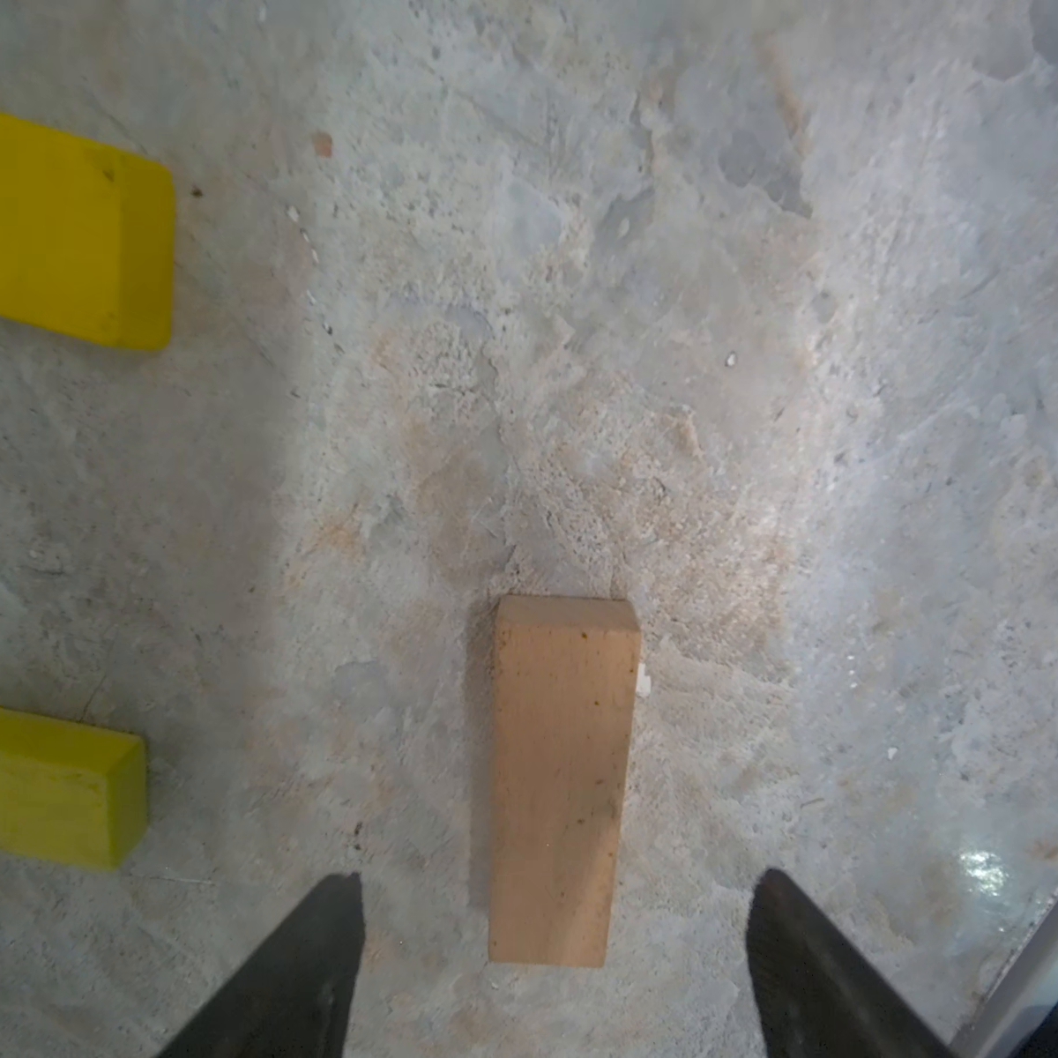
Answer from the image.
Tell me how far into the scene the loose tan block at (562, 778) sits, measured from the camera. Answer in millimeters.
127

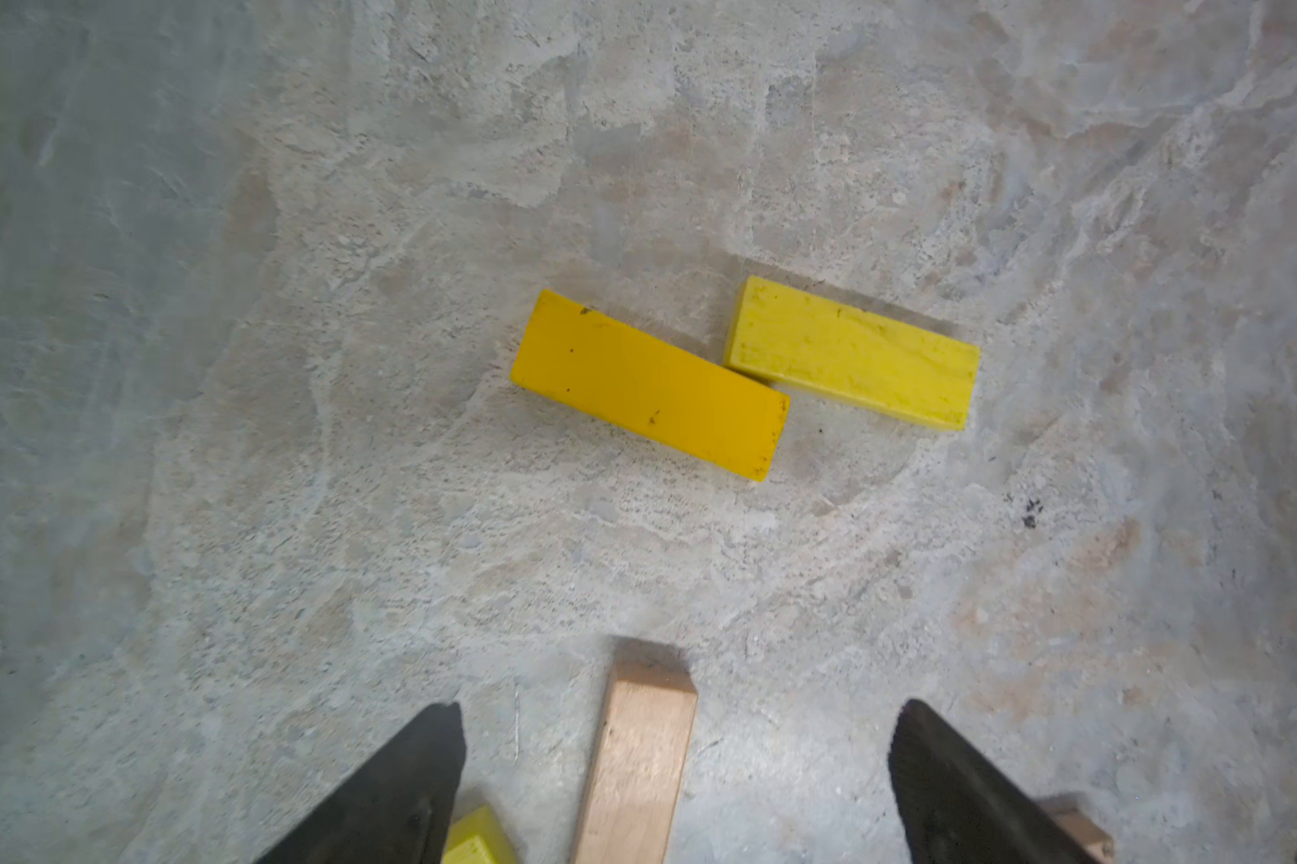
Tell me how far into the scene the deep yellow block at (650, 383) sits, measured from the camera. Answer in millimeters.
163

